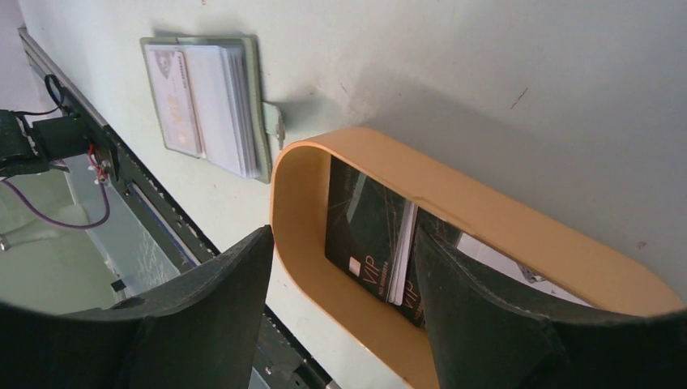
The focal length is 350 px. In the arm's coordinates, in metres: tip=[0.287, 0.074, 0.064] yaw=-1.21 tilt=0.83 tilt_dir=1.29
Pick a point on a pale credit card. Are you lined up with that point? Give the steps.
Pale credit card: at (165, 58)
Spot straight below the gripper: (392, 204)
Error right in the image: about -0.234 m
Error up in the image: about 0.059 m
Image right, in the arm's axes = (cos(yaw), sin(yaw)) = (cos(-1.21), sin(-1.21)) = (0.353, -0.936)
Image up, in the arm's axes = (-sin(yaw), cos(yaw)) = (0.936, 0.353)
Move = error right * image right + error up * image up = -0.234 * (0.353, -0.936) + 0.059 * (0.936, 0.353) = (-0.027, 0.240) m
Goal = tip + move = (0.287, 0.074) + (-0.027, 0.240) = (0.260, 0.314) m
Distance to move = sqrt((-0.027)^2 + 0.240^2) = 0.242 m
Lined up (within 0.02 m)? 0.242 >= 0.02, so no
